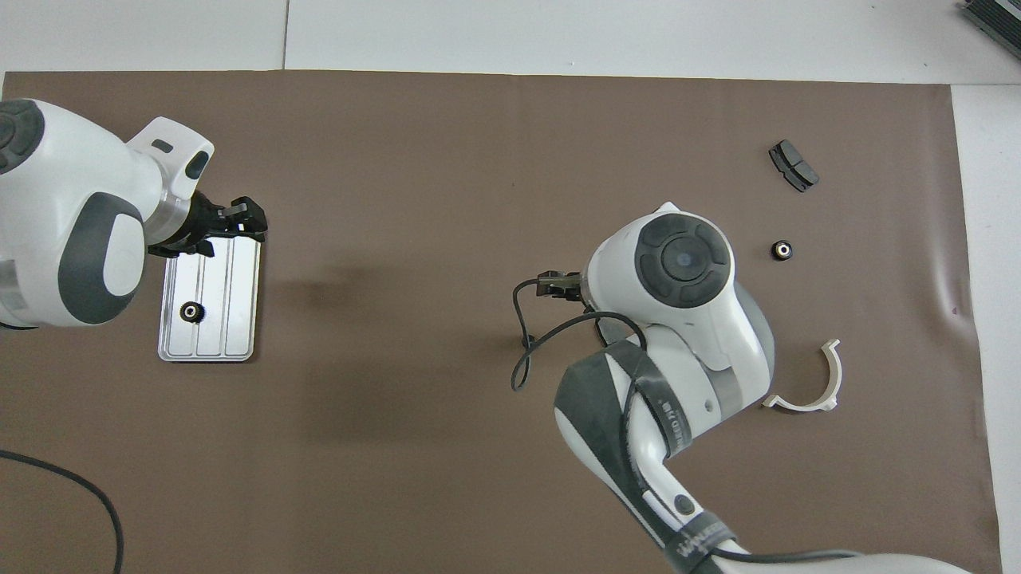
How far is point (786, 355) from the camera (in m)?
0.867
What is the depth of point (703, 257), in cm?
39.4
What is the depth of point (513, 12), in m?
0.955
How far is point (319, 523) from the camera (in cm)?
82.6
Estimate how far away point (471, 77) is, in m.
0.928
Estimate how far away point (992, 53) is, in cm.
94.3
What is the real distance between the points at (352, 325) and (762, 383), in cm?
62.6
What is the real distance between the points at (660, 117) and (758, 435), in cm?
54.1
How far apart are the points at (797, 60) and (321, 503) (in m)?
1.067
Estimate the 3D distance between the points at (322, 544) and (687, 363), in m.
0.664
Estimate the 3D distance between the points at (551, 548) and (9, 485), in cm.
82.1
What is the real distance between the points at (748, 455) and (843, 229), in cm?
40.0
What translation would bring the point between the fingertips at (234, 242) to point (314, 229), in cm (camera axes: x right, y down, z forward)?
6.4, -3.3, 13.1
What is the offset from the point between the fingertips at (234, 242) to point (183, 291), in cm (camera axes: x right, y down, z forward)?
-13.4, 6.8, 10.4
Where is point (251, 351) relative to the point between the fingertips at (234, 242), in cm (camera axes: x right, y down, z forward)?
-2.1, 16.2, 9.4
